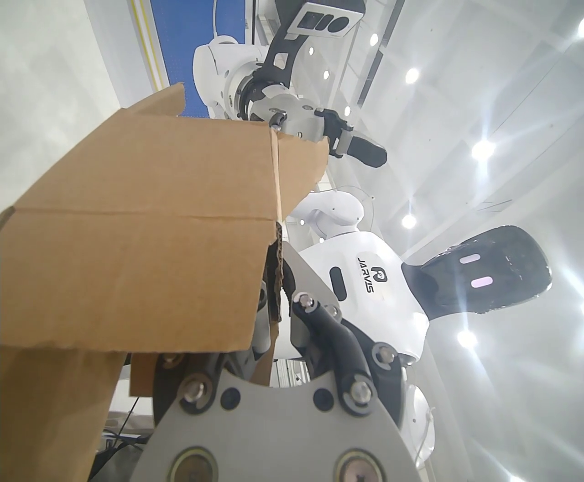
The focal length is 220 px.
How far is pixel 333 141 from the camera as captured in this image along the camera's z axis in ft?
0.747

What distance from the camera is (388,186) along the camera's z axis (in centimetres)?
482.6

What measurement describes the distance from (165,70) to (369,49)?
167.12 inches

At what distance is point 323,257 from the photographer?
467mm

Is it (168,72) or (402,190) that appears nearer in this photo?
(168,72)

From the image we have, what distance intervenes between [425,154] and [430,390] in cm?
457.0

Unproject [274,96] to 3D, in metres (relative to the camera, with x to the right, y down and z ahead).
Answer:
(-0.004, -0.151, 0.216)

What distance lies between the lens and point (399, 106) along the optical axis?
14.068 ft

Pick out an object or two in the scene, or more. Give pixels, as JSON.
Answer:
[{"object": "carton", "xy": [136, 229]}]

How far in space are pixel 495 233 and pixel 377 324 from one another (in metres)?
0.322

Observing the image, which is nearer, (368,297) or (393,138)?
(368,297)

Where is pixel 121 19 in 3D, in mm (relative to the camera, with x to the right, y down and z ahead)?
(-1339, -1916, 1633)

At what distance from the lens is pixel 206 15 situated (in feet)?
6.781

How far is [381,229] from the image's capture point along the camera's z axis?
5.166 m

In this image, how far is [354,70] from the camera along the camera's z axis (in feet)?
15.924

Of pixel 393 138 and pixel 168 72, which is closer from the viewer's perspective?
pixel 168 72

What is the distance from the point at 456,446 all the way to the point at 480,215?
414.7 centimetres

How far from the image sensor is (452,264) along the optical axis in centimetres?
45.7
